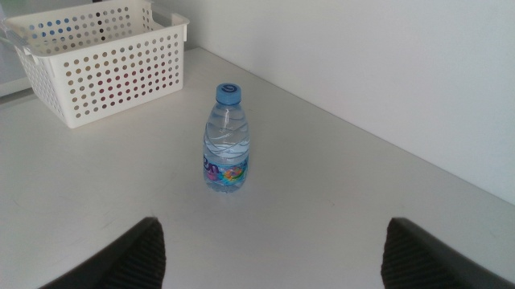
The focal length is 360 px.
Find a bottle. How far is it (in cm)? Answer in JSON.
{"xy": [226, 135], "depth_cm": 45.8}
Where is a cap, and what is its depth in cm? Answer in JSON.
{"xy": [228, 89], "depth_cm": 43.9}
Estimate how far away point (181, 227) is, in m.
0.470
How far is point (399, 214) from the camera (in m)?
0.518
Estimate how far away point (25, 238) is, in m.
0.436
